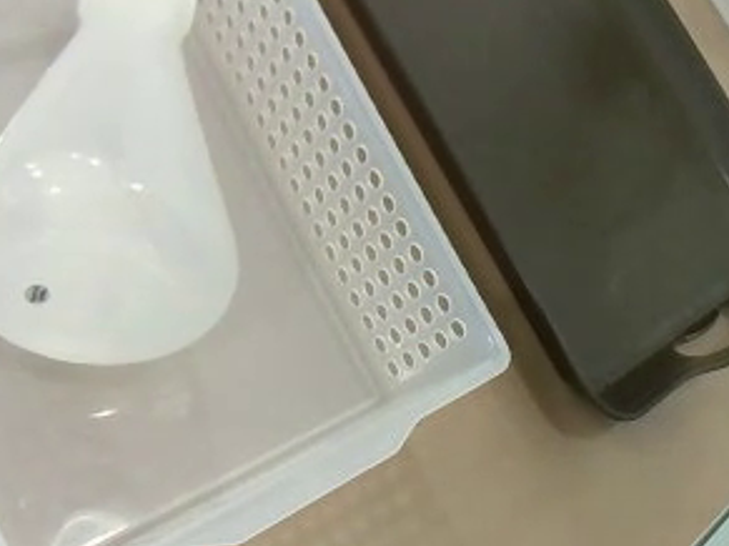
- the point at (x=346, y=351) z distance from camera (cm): 41
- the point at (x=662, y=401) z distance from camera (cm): 50
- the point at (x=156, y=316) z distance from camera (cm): 32
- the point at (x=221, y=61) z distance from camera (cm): 43
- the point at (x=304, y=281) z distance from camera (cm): 42
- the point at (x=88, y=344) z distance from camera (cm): 33
